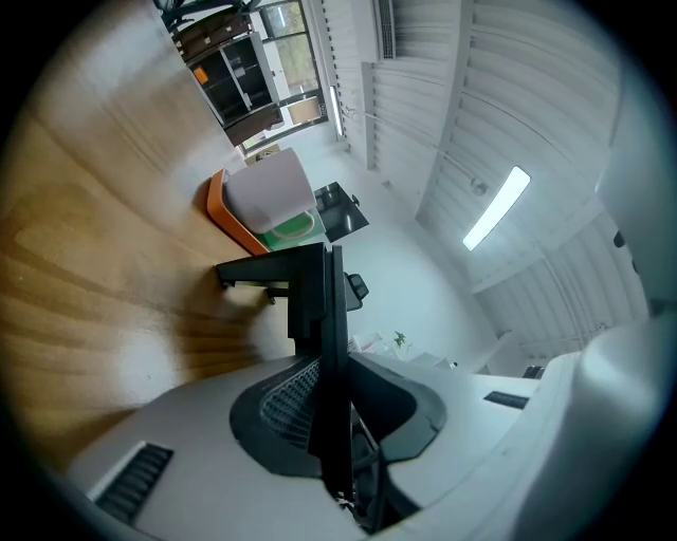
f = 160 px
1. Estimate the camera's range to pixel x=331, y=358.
9.8 centimeters
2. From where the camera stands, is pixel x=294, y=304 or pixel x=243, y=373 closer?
Pixel x=243, y=373
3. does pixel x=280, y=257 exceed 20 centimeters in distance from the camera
Nope
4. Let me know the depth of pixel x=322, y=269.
10.9 centimeters
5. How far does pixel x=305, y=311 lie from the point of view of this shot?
10.6 centimeters
